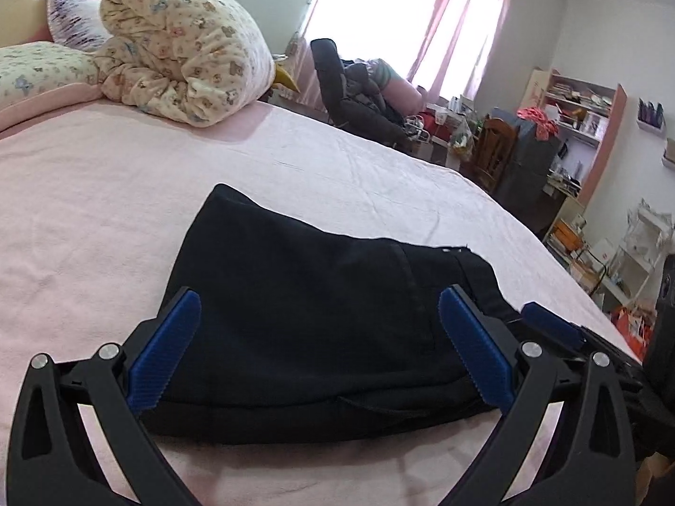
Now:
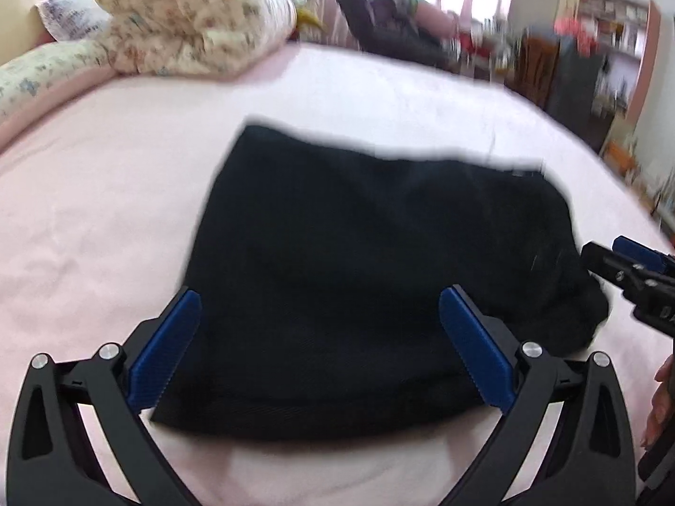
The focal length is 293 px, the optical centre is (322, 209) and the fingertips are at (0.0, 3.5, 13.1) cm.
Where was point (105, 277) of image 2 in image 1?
[83, 298]
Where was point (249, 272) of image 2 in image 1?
[216, 318]
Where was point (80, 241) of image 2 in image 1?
[60, 259]
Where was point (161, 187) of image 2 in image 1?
[137, 226]
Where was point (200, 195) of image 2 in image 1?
[171, 241]
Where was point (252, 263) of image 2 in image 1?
[219, 311]
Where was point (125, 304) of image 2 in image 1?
[103, 327]
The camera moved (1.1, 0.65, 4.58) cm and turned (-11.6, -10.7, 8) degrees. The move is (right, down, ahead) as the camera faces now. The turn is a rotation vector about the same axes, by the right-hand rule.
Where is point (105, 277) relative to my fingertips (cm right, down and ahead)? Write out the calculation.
In image 1: (83, 298)
Lens distortion: too large to triangulate
Estimated depth ≈ 16.2 cm
Right of the camera ≈ -15.4 cm
Down from the camera ≈ 4.9 cm
From the fingertips = (right, down, depth) - fingertips = (-15.4, 4.9, 16.2) - (0.0, 3.5, 13.1) = (-15.4, 1.4, 3.1) cm
If I closed now, would that point be between the fingertips? no
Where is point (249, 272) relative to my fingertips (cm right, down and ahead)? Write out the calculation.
In image 1: (216, 318)
Lens distortion: too large to triangulate
Estimated depth ≈ 15.6 cm
Right of the camera ≈ -4.0 cm
Down from the camera ≈ 3.5 cm
From the fingertips = (right, down, depth) - fingertips = (-4.0, 3.5, 15.6) - (0.0, 3.5, 13.1) = (-4.0, 0.0, 2.5) cm
If I closed now, would that point be between the fingertips? no
